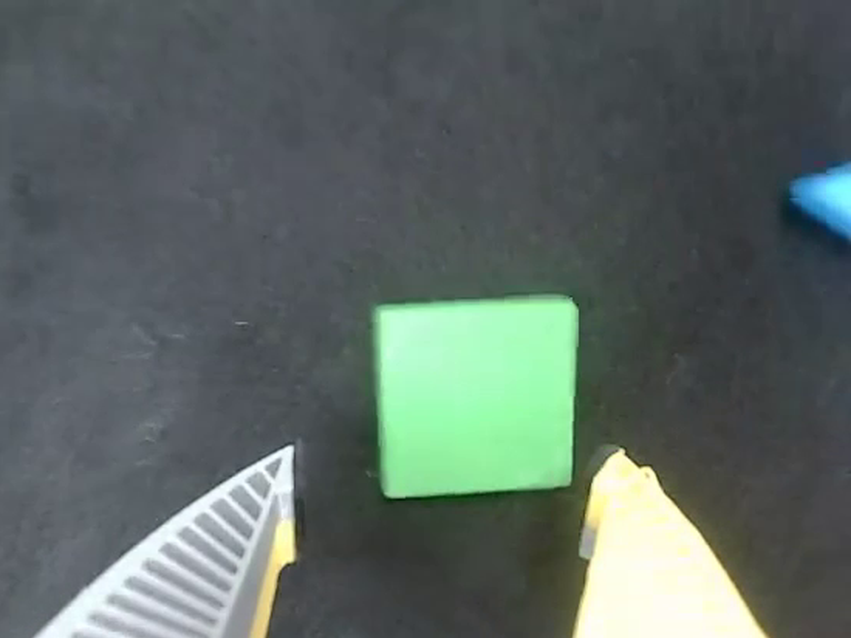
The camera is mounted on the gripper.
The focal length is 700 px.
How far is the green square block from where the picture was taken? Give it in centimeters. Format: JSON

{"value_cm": 13.3}

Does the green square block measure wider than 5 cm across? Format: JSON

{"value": false}

